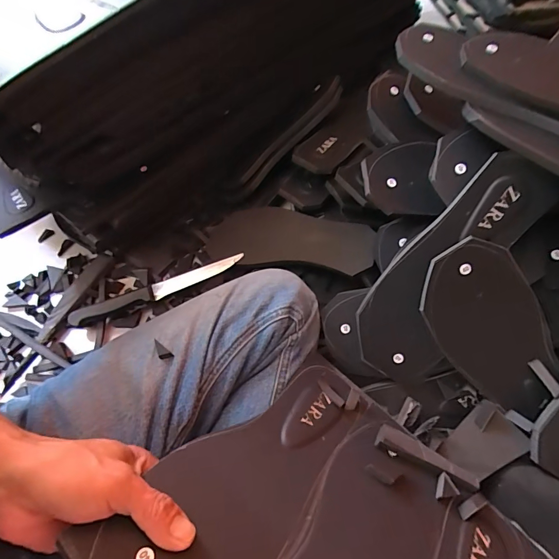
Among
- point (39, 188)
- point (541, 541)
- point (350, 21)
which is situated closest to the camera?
point (541, 541)

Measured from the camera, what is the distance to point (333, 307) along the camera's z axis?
1.430ft

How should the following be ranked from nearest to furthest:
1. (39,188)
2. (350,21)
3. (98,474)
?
(98,474) < (39,188) < (350,21)

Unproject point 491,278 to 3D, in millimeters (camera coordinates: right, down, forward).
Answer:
(209, -1, 366)

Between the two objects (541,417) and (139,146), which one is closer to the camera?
(541,417)

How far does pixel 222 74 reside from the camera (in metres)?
0.571

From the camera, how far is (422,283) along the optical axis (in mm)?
385

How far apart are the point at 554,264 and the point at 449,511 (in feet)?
0.873

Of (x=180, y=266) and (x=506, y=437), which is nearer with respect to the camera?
(x=506, y=437)

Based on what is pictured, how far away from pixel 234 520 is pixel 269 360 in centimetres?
15.6

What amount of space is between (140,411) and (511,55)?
1.664 ft

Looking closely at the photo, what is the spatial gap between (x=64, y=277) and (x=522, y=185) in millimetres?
620

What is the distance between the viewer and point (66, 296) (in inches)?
22.19

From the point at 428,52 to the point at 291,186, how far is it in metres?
0.240

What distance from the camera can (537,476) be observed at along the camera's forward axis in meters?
0.366

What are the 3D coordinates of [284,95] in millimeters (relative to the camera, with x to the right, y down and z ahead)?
(9, -314, 634)

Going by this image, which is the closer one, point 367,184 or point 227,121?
point 367,184

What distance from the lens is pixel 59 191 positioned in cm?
52.0

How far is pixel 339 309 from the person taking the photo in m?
0.432

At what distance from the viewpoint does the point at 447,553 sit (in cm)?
29.4

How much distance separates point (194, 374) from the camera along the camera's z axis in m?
0.362

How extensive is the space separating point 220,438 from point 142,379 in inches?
4.55

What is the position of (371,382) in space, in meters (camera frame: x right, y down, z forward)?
(0.105, 0.118, 0.426)
